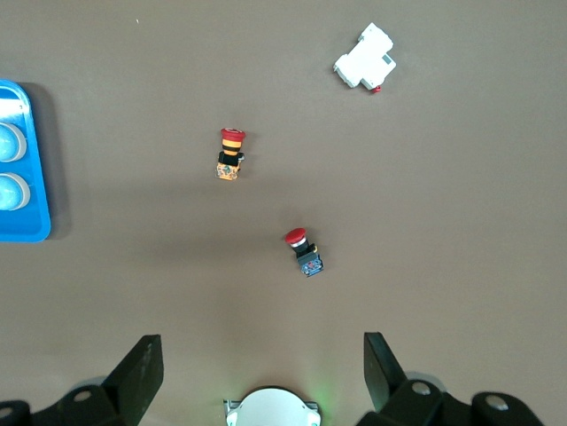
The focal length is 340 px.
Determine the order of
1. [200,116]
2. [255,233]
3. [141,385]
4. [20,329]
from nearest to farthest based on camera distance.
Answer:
[141,385]
[200,116]
[255,233]
[20,329]

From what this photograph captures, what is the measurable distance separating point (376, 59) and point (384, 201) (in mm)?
218

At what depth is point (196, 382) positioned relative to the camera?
27.10 inches

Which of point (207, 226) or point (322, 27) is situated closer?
point (322, 27)

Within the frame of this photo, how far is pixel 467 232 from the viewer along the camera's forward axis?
1.895ft

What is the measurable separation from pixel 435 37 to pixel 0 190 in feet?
2.376

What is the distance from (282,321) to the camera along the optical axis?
641 mm

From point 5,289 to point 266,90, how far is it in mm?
619

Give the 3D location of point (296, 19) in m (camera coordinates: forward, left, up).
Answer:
(0.503, -0.016, 0.288)

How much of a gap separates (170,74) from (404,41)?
359 millimetres

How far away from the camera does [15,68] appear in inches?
21.28

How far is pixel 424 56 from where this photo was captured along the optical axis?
1.667ft

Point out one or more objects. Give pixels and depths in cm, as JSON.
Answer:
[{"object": "tray", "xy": [26, 232], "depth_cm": 59.3}, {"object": "table", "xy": [257, 351], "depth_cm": 66.1}]

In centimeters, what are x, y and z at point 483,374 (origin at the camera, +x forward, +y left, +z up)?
(65.1, -37.9, -30.7)

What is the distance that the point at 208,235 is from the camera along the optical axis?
1.973ft

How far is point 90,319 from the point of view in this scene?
66.0cm

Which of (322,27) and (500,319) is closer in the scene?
(322,27)

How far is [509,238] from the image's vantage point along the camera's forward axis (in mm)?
577
